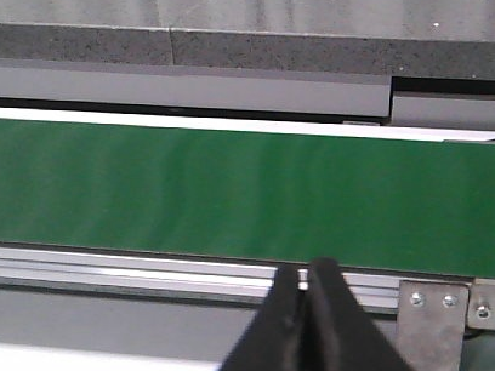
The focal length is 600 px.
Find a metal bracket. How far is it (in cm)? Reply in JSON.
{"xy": [432, 307], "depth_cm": 30.0}
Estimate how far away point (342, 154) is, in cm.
41.1
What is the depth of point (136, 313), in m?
0.38
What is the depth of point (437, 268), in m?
0.30
